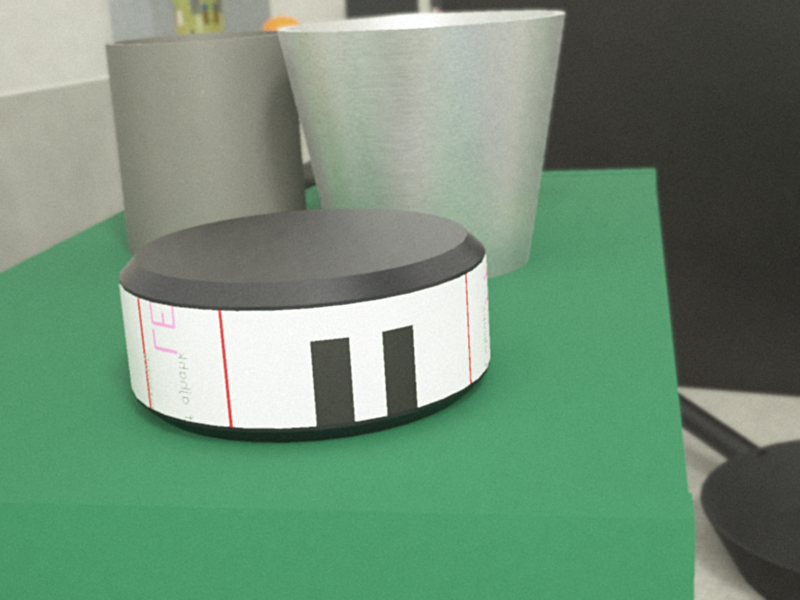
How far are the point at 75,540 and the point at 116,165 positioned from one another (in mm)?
1024

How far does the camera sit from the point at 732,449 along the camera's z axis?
0.919 m

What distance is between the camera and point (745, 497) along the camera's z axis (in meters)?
0.884

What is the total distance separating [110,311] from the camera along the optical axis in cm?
37.3

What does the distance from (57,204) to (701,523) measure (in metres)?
0.642

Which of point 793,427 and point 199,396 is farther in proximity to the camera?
point 793,427

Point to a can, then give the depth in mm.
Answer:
[306,323], 249 mm

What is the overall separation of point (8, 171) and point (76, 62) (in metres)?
2.913

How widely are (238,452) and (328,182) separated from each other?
145 mm

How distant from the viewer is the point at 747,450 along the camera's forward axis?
0.910 m

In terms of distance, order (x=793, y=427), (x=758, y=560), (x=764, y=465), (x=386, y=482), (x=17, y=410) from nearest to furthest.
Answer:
(x=386, y=482) < (x=17, y=410) < (x=758, y=560) < (x=764, y=465) < (x=793, y=427)

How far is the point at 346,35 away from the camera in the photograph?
1.161 feet

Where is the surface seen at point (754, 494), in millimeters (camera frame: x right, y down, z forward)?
(256, 140, 891)

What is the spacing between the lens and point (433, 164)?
36.5 centimetres

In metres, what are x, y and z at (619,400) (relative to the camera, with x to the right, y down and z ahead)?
(0.049, 0.022, 0.274)

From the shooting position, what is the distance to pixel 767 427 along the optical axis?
41.99 inches

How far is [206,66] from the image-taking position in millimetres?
411

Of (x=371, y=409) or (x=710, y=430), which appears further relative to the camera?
(x=710, y=430)
